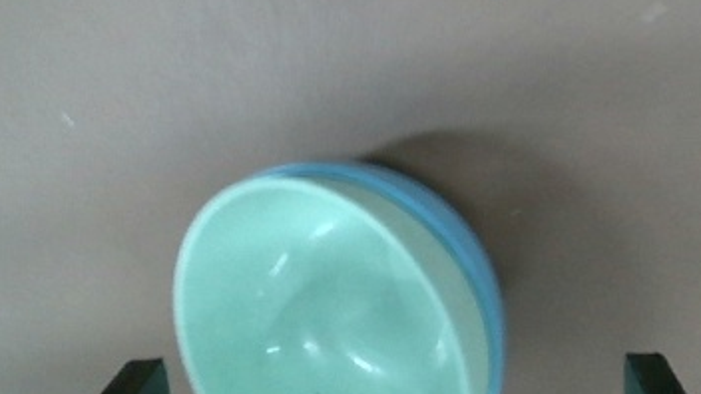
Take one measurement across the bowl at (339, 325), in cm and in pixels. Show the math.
Real size ≈ 12.4 cm
Edge pixels: (180, 349), (500, 349)
Size in the image = 500 - 180 = 320 px
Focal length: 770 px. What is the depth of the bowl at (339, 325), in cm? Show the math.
Depth = focal length * real size / size in the image = 770 * 12.4 / 320 = 29.8 cm
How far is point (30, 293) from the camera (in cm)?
40.8
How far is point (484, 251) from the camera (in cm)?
30.8
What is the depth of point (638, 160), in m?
0.290
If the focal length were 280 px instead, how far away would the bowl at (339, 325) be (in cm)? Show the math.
Depth = focal length * real size / size in the image = 280 * 12.4 / 320 = 10.8 cm
